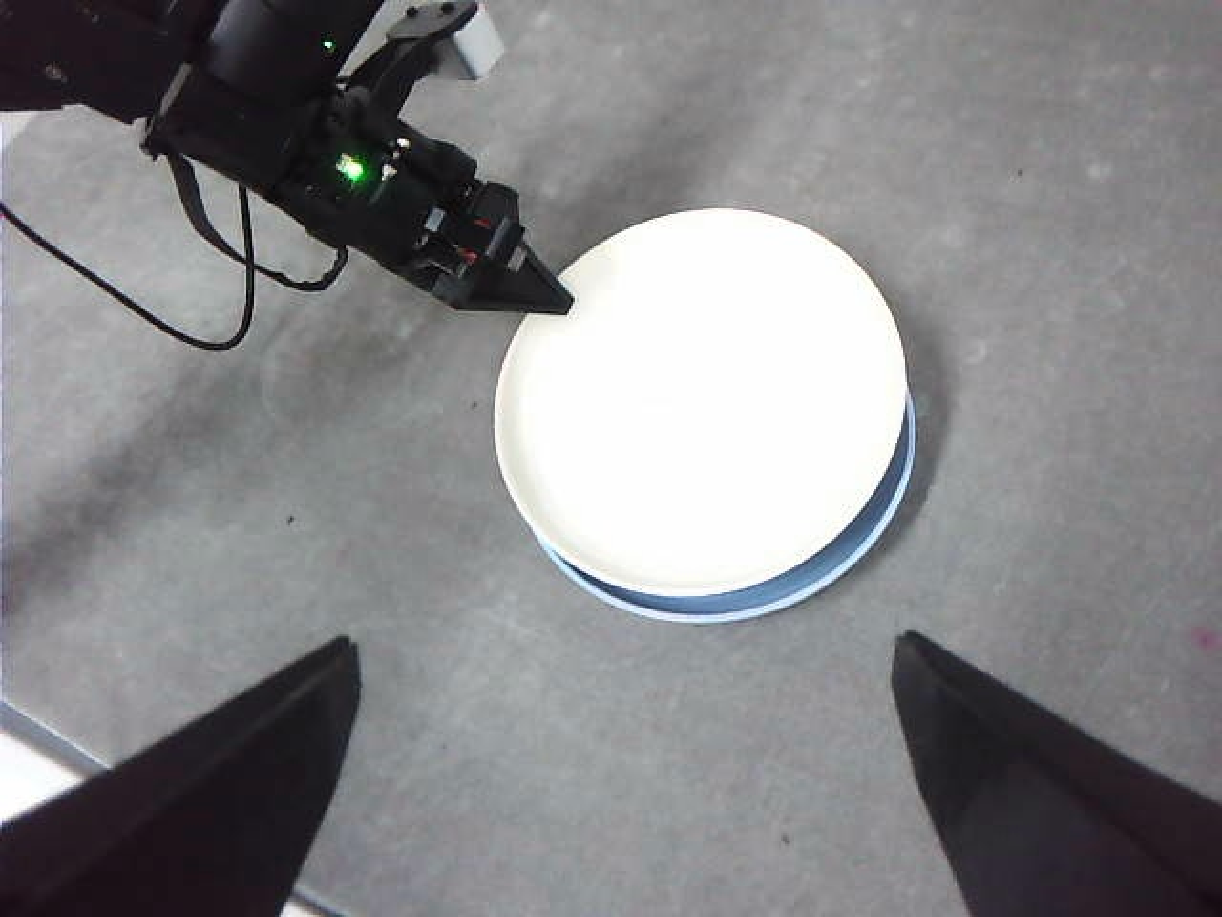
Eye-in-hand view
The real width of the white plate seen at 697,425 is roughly 20.1 centimetres.
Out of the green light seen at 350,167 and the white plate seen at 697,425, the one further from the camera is the white plate.
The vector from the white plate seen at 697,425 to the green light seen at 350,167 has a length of 19.8 centimetres.
